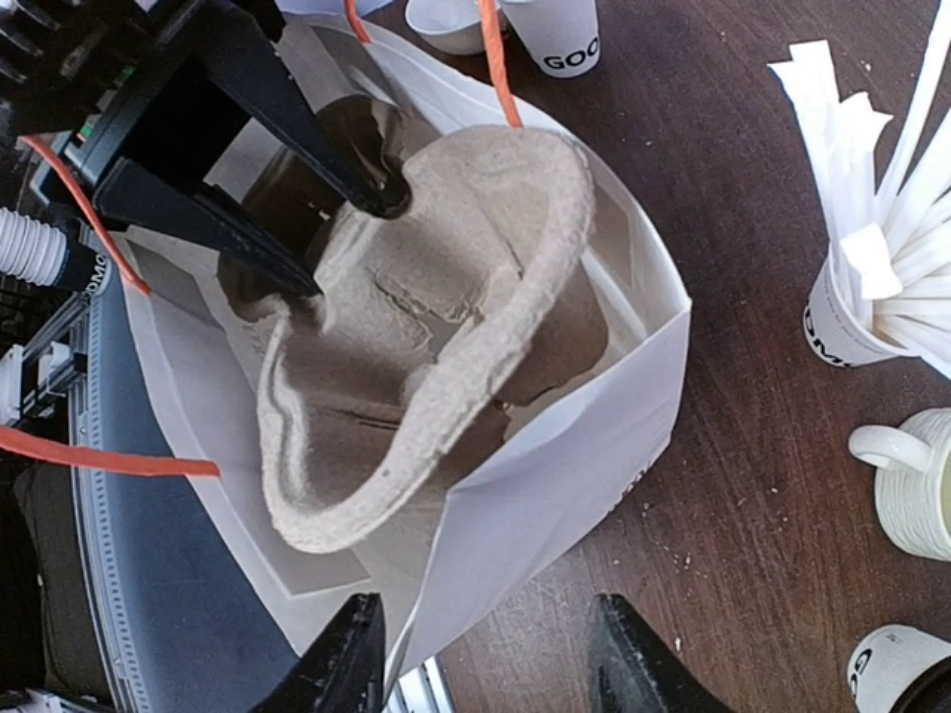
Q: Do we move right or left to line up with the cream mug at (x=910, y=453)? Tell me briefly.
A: Looks like right.
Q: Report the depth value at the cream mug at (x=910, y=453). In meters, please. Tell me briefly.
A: Roughly 0.205 meters.
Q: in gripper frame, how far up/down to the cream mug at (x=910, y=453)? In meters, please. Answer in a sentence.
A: Move the gripper 0.046 meters down.
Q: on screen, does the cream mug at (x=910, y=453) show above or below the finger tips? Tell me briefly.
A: The cream mug at (x=910, y=453) appears above the finger tips in the shot.
